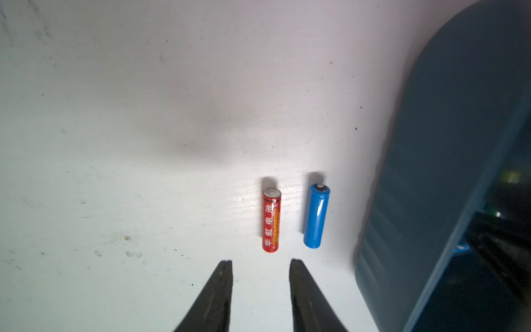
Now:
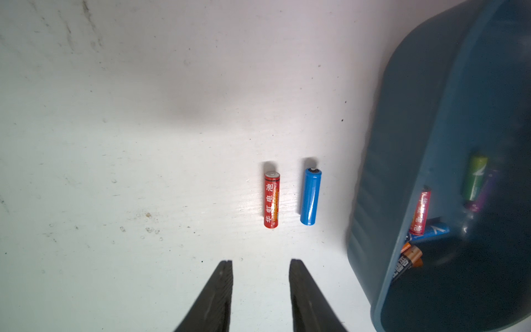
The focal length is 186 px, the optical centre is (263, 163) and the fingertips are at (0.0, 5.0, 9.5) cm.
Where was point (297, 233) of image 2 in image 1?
[299, 253]
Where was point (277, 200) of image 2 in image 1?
[278, 221]
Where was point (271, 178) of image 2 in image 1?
[271, 198]
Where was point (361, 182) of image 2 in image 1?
[374, 199]
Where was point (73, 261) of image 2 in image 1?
[43, 288]
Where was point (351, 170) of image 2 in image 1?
[363, 185]
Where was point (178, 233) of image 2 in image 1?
[163, 256]
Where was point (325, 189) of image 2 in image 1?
[332, 207]
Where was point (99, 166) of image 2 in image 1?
[63, 185]
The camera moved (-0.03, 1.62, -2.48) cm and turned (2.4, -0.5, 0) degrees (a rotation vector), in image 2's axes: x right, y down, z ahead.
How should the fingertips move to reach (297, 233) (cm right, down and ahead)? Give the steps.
In image 1: (299, 253)
Lens distortion: small
Corrected for the turn = (299, 253) rotated by (-2.4, 0.5, 0) degrees = (301, 263)
Shift in y = 263 − 233 = 30 px
Pixels from centre = 263 − 163 = 100 px
Depth = (focal length × move down − pixels from centre × move ahead) ÷ shift = (186 × 1.62 − 100 × (-2.48)) ÷ 30 = (301.32 − (-248)) ÷ 30 = 549.32 ÷ 30 = 18.3 cm
Right of the camera ≈ 3.4 cm
Down from the camera ≈ 6.4 cm
Offset = (right, down, depth) − fingertips = (3.4, 6.4, 18.3) − (0.0, 5.0, 9.5) = (3.4, 1.4, 8.8) cm
Would the fingertips close on that exact spot? no
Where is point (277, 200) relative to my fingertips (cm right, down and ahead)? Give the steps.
In image 1: (278, 221)
Lens distortion: small
Corrected for the turn = (278, 221) rotated by (-2.4, 0.5, 0) degrees = (280, 230)
Shift in y = 230 − 200 = 30 px
Pixels from centre = 230 − 163 = 67 px
Depth = (focal length × move down − pixels from centre × move ahead) ÷ shift = (186 × 1.62 − 67 × (-2.48)) ÷ 30 = (301.32 − (-166.16)) ÷ 30 = 467.48 ÷ 30 = 15.6 cm
Right of the camera ≈ 1.2 cm
Down from the camera ≈ 2.9 cm
Offset = (right, down, depth) − fingertips = (1.2, 2.9, 15.6) − (0.0, 5.0, 9.5) = (1.2, -2.1, 6.1) cm
Would the fingertips close on that exact spot? no
